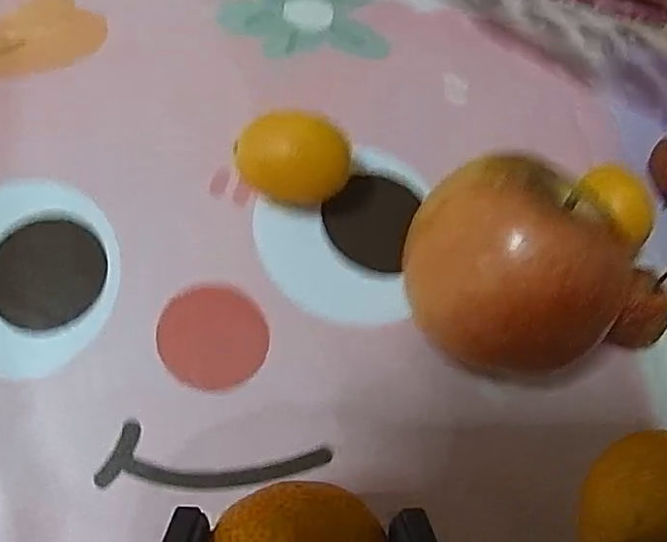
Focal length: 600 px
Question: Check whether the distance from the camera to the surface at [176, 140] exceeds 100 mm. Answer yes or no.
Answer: Yes

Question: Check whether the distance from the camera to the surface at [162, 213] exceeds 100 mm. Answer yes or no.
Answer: Yes

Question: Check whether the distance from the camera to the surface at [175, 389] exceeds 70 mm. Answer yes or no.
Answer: Yes

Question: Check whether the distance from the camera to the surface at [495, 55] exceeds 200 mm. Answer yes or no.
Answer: Yes

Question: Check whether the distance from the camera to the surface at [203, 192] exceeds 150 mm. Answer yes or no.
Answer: Yes

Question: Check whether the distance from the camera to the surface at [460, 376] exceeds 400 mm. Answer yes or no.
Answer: No

